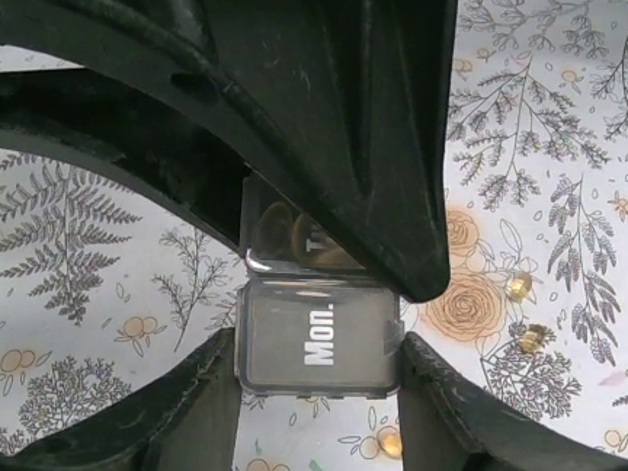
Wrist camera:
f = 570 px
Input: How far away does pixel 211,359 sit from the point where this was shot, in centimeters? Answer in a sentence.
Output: Judging by eye, pixel 211,359 is 11.7 centimeters from the camera.
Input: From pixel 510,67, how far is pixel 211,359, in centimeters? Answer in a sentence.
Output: Going straight from pixel 510,67 to pixel 211,359 covers 31.1 centimeters.
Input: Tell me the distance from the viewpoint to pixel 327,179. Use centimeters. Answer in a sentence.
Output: Seen from the camera, pixel 327,179 lies at a depth of 11.7 centimeters.
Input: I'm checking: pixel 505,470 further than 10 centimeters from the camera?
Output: no
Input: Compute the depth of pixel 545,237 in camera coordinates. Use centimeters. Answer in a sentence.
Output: Looking through the camera, pixel 545,237 is about 30.0 centimeters away.
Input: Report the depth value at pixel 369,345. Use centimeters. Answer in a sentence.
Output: The camera is separated from pixel 369,345 by 13.3 centimeters.
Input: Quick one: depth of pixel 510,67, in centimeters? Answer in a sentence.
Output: The z-distance from the camera to pixel 510,67 is 35.9 centimeters.
